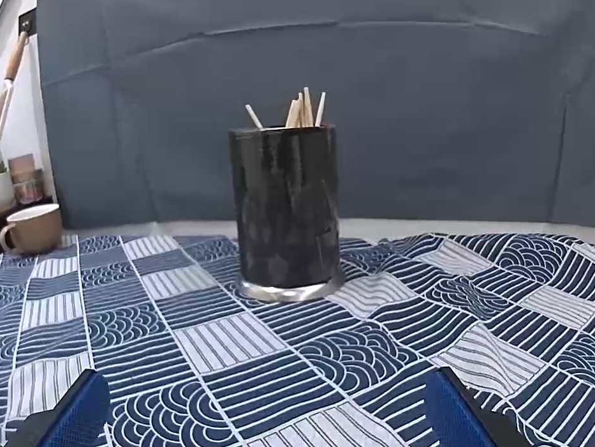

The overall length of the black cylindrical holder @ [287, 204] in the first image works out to 0.162m.
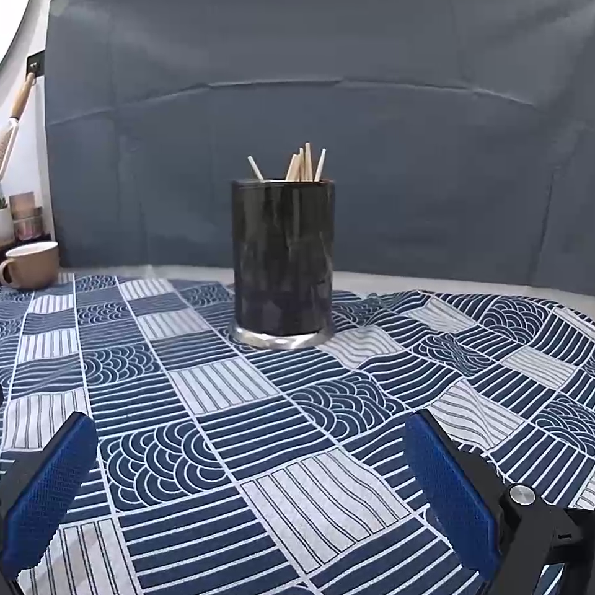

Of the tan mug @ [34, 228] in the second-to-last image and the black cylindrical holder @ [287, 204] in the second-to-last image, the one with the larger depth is the tan mug.
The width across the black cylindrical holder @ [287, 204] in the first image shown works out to 0.100m.
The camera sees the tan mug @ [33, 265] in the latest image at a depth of 0.570m.
